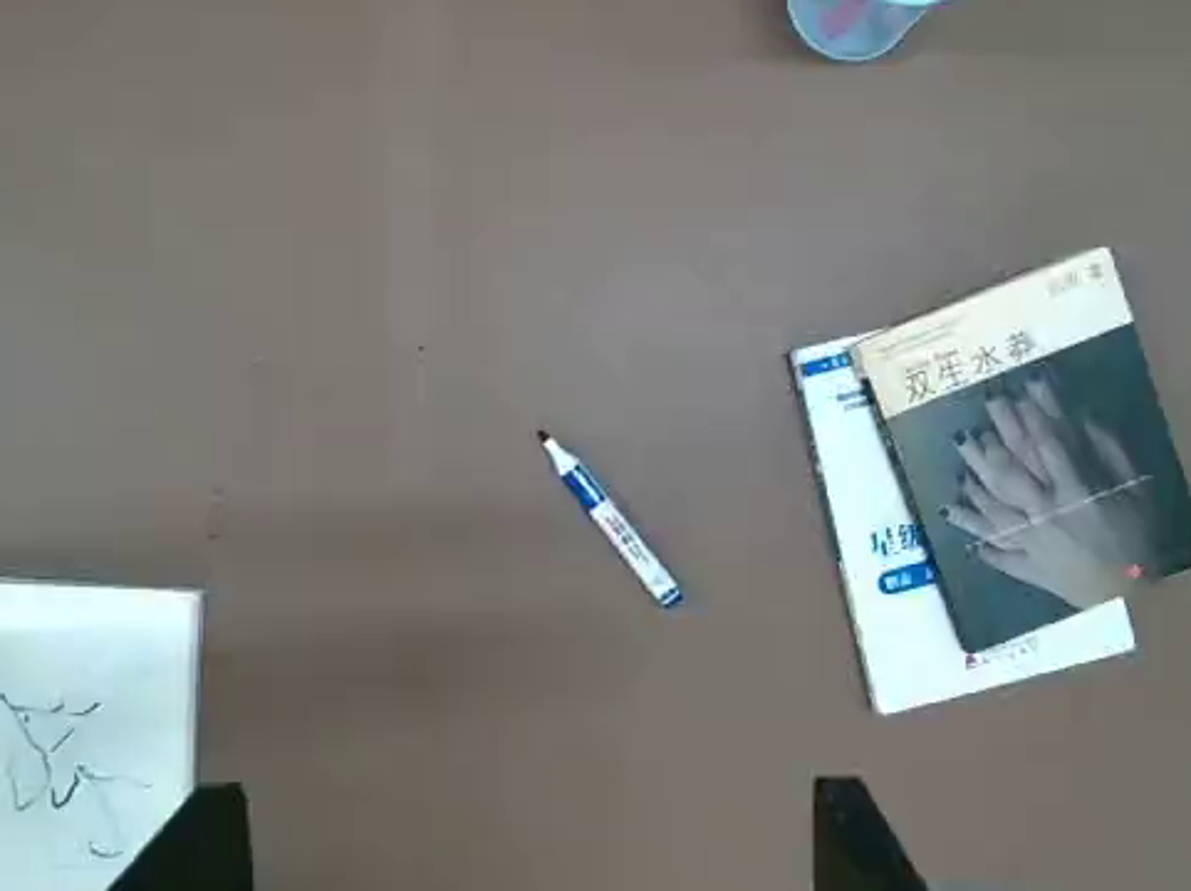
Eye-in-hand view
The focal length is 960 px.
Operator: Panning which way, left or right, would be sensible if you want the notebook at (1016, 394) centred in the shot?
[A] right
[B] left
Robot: [A]
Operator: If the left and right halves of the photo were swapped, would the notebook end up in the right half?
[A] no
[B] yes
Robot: [A]
